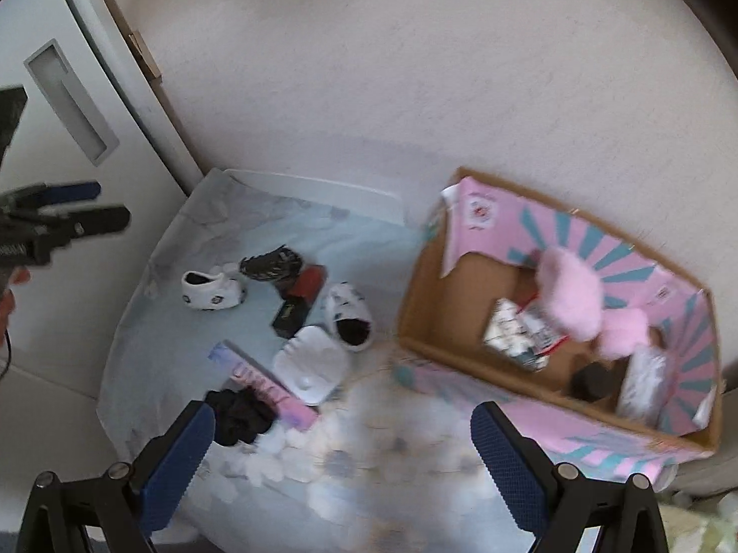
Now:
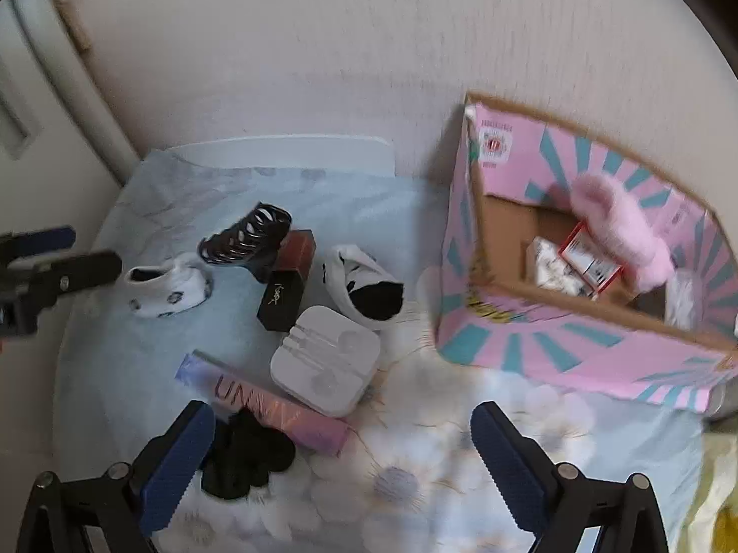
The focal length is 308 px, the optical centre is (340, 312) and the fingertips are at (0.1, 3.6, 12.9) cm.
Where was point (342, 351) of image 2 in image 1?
[321, 362]
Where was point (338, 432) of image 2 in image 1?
[309, 416]
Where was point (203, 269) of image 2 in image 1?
[241, 281]
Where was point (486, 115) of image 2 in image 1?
[474, 187]
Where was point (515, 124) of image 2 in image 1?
[500, 197]
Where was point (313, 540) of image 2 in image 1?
[275, 488]
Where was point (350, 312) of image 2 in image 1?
[334, 334]
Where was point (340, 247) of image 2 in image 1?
[336, 285]
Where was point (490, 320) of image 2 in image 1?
[407, 361]
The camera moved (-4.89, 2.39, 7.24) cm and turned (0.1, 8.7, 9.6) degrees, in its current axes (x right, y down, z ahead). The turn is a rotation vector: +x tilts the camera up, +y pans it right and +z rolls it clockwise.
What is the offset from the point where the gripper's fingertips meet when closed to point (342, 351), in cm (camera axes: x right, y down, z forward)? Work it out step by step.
In image 1: (321, 362)
Lens distortion: small
Corrected for the turn = (321, 362) rotated by (-0.1, -8.7, -9.6) degrees = (282, 370)
Shift in x = 282 − 342 = -60 px
Pixels from centre = 282 − 340 = -58 px
Depth = (focal length × move right − pixels from centre × move ahead) ÷ shift = (308 × (-4.89) − (-58) × 7.24) ÷ (-60) = (-1506.12 − (-419.92)) ÷ (-60) = -1086.2 ÷ (-60) = 18.1 cm
Right of the camera = (x − centre x) × depth ÷ focal length = (342 − 340) × 18.1 ÷ 308 = 0.1 cm
Down from the camera = (y − centre y) × depth ÷ focal length = (351 − 312) × 18.1 ÷ 308 = 2.3 cm
Offset = (right, down, depth) − fingertips = (0.1, 2.3, 18.1) − (0.1, 3.6, 12.9) = (0.0, -1.3, 5.2) cm
Between the fingers? no
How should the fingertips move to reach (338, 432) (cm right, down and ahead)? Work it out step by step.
In image 1: (309, 416)
Lens distortion: small
Corrected for the turn = (309, 416) rotated by (-0.1, -8.7, -9.6) degrees = (279, 427)
Shift in x = 279 − 338 = -59 px
Pixels from centre = 279 − 340 = -61 px
Depth = (focal length × move right − pixels from centre × move ahead) ÷ shift = (308 × (-4.89) − (-61) × 7.24) ÷ (-59) = (-1506.12 − (-441.64)) ÷ (-59) = -1064.48 ÷ (-59) = 18.0 cm
Right of the camera ≈ -0.1 cm
Down from the camera ≈ 7.4 cm
Offset = (right, down, depth) − fingertips = (-0.1, 7.4, 18.0) − (0.1, 3.6, 12.9) = (-0.2, 3.8, 5.1) cm
Between the fingers? no
